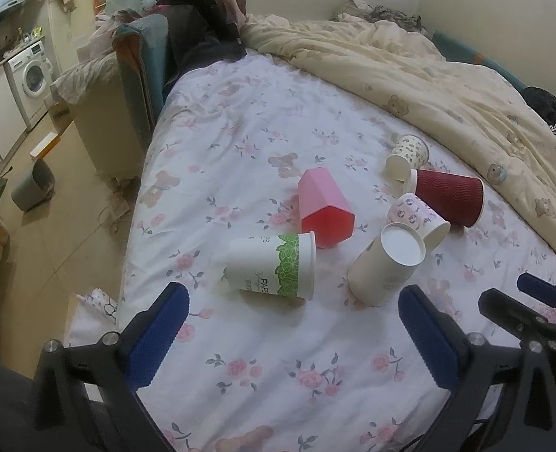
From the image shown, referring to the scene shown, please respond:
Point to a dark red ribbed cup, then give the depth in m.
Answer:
(448, 195), 0.307 m

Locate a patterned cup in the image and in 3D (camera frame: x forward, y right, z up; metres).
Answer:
(420, 217), at (0.273, 0.177, 0.009)

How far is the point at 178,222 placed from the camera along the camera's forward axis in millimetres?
288

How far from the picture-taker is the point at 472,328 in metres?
0.230

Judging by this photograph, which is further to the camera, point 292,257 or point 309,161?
point 309,161

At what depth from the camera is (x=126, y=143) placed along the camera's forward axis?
0.703m

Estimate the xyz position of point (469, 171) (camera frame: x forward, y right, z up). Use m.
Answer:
(0.415, 0.417, 0.116)

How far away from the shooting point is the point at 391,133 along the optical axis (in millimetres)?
475

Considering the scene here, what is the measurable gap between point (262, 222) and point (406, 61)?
2.735ft

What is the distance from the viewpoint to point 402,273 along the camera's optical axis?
0.709ft

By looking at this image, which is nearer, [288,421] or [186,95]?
[288,421]

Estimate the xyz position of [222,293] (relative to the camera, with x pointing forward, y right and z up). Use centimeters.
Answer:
(25.6, -6.0, -7.2)

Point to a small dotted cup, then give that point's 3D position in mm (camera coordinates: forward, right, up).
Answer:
(406, 155), at (363, 214, 117)

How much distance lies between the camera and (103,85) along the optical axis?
496mm

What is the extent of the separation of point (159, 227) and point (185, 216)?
0.037 meters

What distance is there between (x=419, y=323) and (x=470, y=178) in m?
0.348

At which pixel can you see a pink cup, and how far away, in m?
(323, 208), 0.260 m

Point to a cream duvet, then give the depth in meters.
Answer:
(432, 88), 0.525 meters

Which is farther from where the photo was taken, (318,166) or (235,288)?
(318,166)

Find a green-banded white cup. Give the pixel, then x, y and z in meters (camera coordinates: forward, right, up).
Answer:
[273,266], at (0.222, -0.004, -0.037)

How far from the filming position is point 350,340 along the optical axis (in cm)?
23.7

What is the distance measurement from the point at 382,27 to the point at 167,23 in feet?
3.536

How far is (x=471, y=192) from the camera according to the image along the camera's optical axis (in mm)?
291
